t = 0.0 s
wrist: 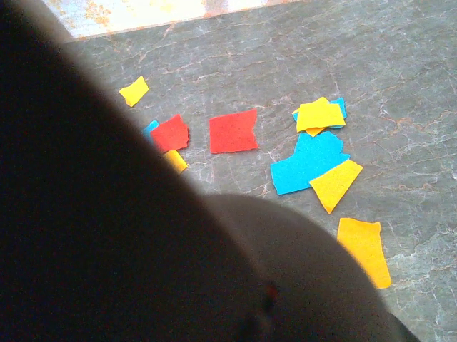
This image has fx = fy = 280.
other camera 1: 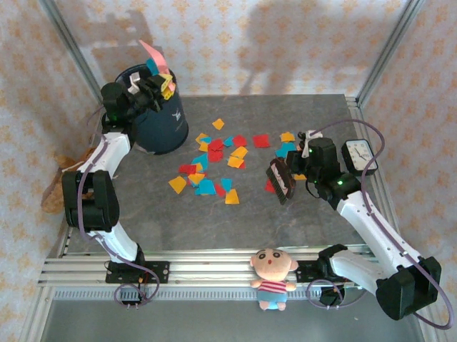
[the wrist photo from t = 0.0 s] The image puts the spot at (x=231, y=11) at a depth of 49.7 cm.
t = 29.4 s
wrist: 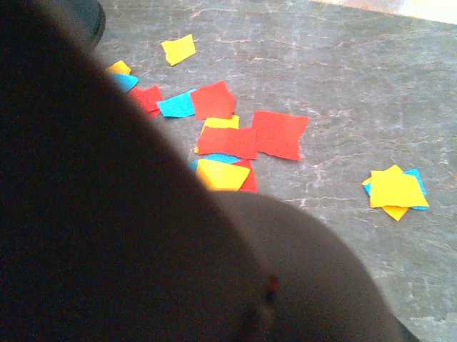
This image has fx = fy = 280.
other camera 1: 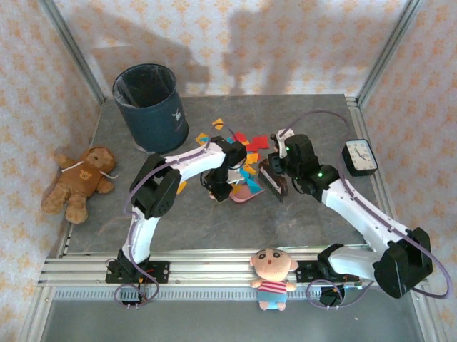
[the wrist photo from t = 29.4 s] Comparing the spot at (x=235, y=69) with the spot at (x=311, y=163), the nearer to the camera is the spot at (x=311, y=163).
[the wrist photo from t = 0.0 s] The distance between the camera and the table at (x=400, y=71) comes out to 35.3 cm.
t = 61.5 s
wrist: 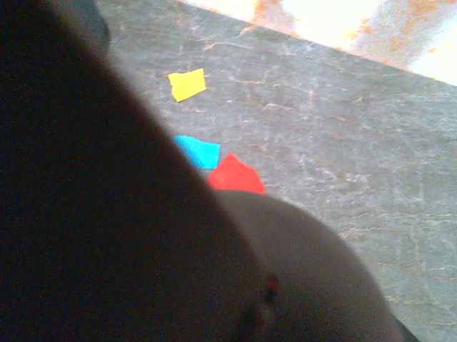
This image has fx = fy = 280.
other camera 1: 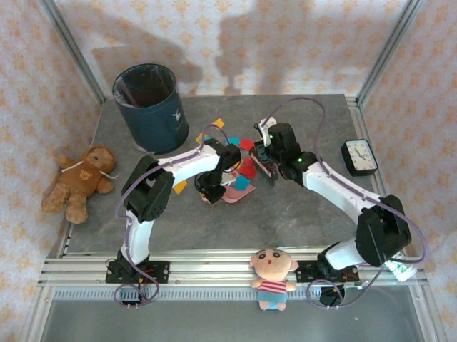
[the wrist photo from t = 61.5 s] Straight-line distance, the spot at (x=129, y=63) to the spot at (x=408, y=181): 38.9 cm.
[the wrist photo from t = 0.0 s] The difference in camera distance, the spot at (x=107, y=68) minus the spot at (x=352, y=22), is 9.5 cm.
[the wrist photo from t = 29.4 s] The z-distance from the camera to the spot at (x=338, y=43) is 40.0 cm.
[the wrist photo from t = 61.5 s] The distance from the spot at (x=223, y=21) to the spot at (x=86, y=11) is 19.9 cm.
